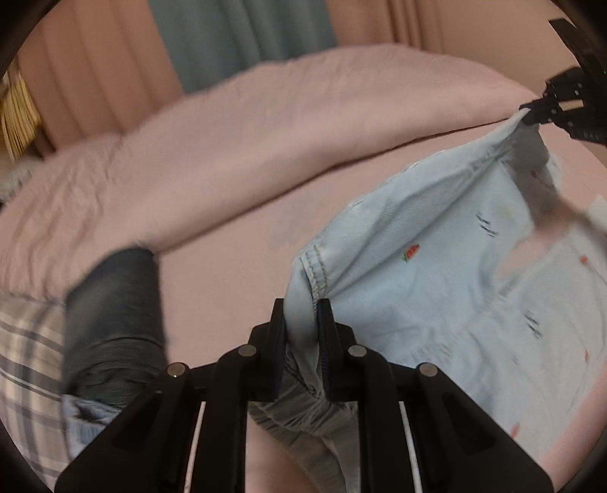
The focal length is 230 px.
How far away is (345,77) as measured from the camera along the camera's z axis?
1.404ft

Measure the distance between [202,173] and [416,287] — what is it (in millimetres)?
284

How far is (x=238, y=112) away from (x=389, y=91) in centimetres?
30.8

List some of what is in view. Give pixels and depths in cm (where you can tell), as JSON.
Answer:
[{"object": "dark folded garment", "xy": [113, 322], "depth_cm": 18.3}, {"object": "pink bed sheet", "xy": [235, 250], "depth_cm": 27.4}, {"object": "light blue pants", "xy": [436, 242], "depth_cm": 17.1}, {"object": "plaid cloth", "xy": [27, 360]}]

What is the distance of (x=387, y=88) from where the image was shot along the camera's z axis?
33.9 cm

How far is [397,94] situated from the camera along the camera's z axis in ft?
1.016

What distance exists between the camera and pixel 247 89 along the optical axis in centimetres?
53.6

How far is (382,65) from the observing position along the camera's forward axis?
477 mm

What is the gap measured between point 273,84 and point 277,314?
0.615 meters

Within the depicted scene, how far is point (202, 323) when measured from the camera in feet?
0.727

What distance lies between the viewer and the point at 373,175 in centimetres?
29.8

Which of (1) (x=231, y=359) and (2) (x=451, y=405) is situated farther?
(1) (x=231, y=359)

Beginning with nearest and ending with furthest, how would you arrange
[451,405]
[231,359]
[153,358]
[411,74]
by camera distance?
[451,405] → [231,359] → [153,358] → [411,74]

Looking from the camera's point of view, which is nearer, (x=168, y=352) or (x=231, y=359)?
(x=231, y=359)

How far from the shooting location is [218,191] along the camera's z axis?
28.2 centimetres

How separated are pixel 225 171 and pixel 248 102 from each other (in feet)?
0.948

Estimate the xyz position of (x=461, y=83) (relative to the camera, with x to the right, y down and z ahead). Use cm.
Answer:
(34.5, -35.8, 32.1)

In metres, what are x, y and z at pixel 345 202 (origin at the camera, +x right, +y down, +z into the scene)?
(0.051, -0.055, 0.279)
